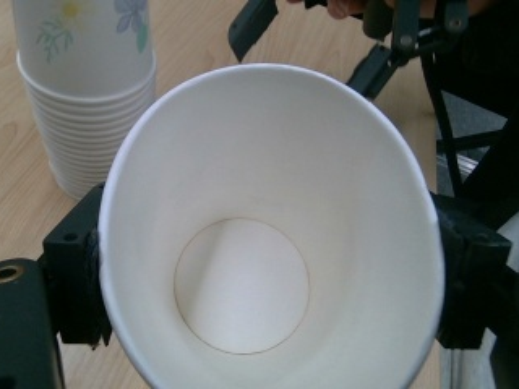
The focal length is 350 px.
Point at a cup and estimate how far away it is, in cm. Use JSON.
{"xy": [265, 162], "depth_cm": 10.4}
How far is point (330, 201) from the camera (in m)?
0.099
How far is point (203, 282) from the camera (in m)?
0.124
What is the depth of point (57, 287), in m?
0.068
